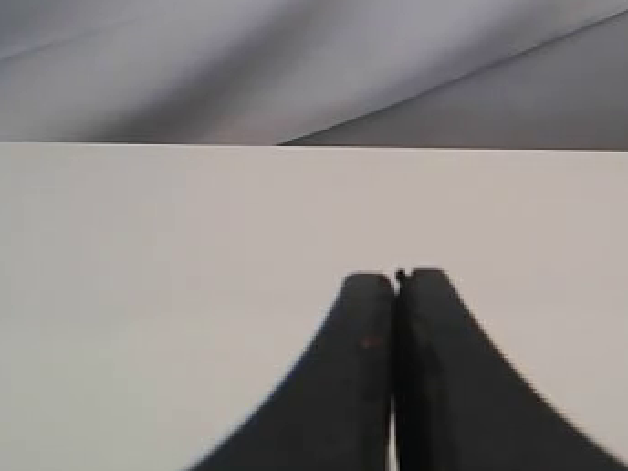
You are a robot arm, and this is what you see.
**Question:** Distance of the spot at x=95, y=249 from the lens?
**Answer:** 583 mm

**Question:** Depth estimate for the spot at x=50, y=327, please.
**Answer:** 511 mm

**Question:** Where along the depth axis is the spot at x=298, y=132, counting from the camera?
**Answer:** 976 mm

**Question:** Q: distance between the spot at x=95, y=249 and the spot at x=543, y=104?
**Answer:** 578 mm

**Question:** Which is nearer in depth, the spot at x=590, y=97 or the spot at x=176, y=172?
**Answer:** the spot at x=176, y=172

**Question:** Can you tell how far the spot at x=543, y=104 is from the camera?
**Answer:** 980 mm

